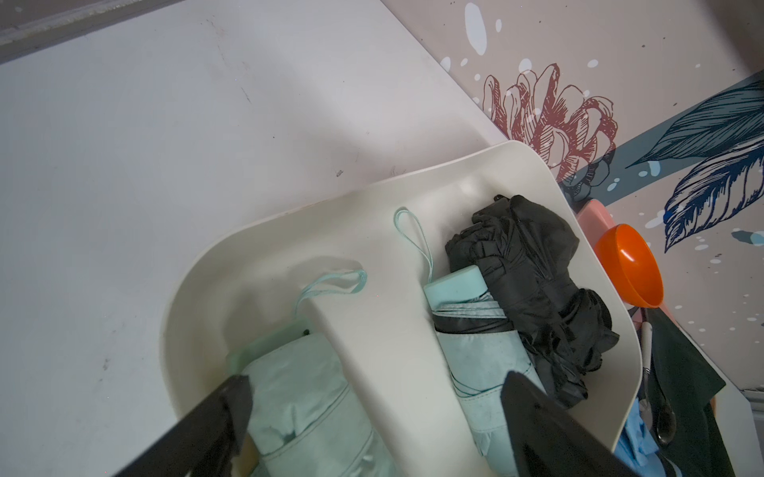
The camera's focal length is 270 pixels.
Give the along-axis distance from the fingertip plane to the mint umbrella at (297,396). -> 2.9cm
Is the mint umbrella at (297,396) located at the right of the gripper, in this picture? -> Nope
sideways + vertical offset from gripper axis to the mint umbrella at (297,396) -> Left by 4.3cm, then down by 5.0cm
